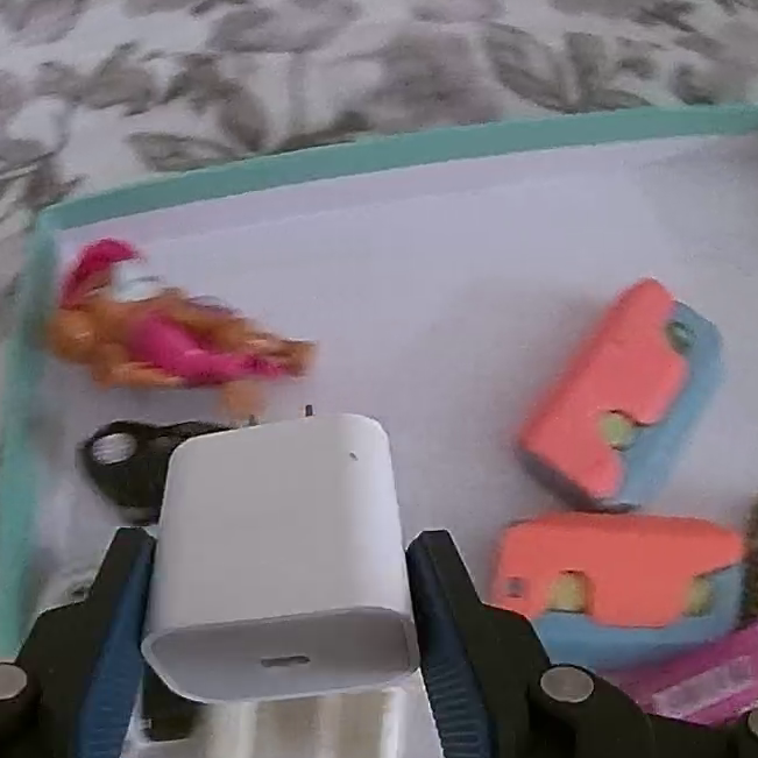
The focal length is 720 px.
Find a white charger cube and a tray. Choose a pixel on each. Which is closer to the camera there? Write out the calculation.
White charger cube: pixel (283, 582), depth ≈ 9.8 cm
Tray: pixel (445, 267), depth ≈ 23.2 cm
Compare the depths: 9.8 < 23.2
Answer: white charger cube
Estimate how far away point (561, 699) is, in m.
0.070
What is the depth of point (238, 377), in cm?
20.6
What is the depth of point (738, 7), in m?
0.266
